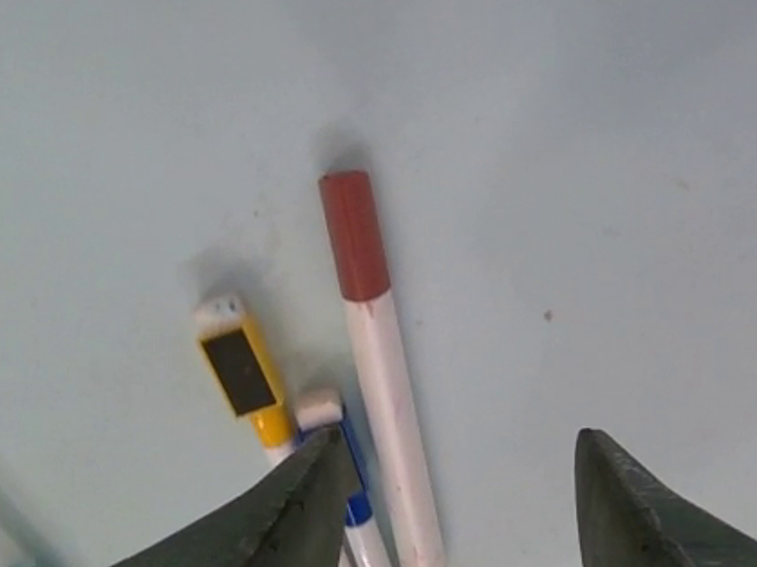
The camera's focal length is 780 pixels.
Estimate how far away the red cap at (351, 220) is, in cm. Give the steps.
Real size: about 3.2 cm
Edge pixels: (342, 171), (368, 300)
Apparent size = sqrt((368 - 342)^2 + (300 - 171)^2) = 132 px
Depth = focal length * real size / apparent size = 780 * 3.2 / 132 = 18.9 cm
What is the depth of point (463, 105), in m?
0.19
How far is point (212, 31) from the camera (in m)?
0.17
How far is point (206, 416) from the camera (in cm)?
20.7
